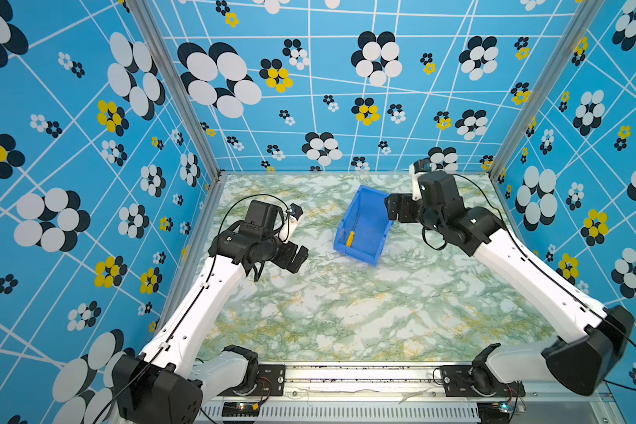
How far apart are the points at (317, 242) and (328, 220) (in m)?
0.102
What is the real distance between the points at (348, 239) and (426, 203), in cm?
46.7
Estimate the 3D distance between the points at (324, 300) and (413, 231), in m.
0.403
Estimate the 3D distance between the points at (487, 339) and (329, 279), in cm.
48.1
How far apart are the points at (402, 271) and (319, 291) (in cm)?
27.6
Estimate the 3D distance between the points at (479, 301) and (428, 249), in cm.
21.6
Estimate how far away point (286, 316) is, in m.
0.860
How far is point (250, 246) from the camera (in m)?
0.528
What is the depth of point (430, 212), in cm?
60.5
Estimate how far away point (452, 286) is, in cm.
91.5
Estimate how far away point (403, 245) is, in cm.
100.8
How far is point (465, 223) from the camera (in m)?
0.513
